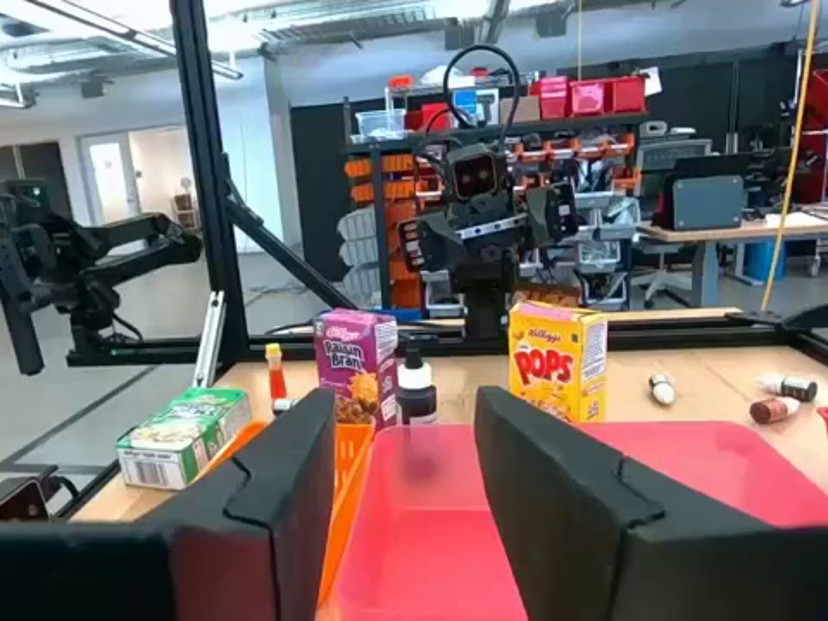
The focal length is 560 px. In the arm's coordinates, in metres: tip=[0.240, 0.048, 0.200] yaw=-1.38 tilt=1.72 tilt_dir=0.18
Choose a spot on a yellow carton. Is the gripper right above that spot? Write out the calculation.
Yellow carton: at (556, 335)
Spot straight below the gripper: below the picture
Offset right in the picture ≈ 0.157 m
Offset up in the picture ≈ 0.358 m
Picture right, in the arm's axes = (cos(yaw), sin(yaw)) = (cos(-1.38), sin(-1.38)) = (0.190, -0.982)
Picture up, in the arm's axes = (-sin(yaw), cos(yaw)) = (0.982, 0.190)
Move = offset right × picture right + offset up × picture up = 0.157 × (0.190, -0.982) + 0.358 × (0.982, 0.190) = (0.381, -0.086) m
New position = tip + move = (0.240, 0.048) + (0.381, -0.086) = (0.621, -0.038) m
Length of the move = √(0.381² + (-0.086)²) = 0.391 m
Lined up (within 0.02 m)? 0.391 ≥ 0.02, so no
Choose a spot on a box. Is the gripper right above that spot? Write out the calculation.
Box: at (168, 447)
Spot straight below the gripper: below the picture
Offset right in the picture ≈ -0.181 m
Offset up in the picture ≈ 0.339 m
Picture right, in the arm's axes = (cos(yaw), sin(yaw)) = (cos(-1.38), sin(-1.38)) = (0.190, -0.982)
Picture up, in the arm's axes = (-sin(yaw), cos(yaw)) = (0.982, 0.190)
Move = offset right × picture right + offset up × picture up = -0.181 × (0.190, -0.982) + 0.339 × (0.982, 0.190) = (0.299, 0.242) m
New position = tip + move = (0.240, 0.048) + (0.299, 0.242) = (0.539, 0.290) m
Length of the move = √(0.299² + 0.242²) = 0.385 m
Lined up (within 0.02 m)? 0.385 ≥ 0.02, so no
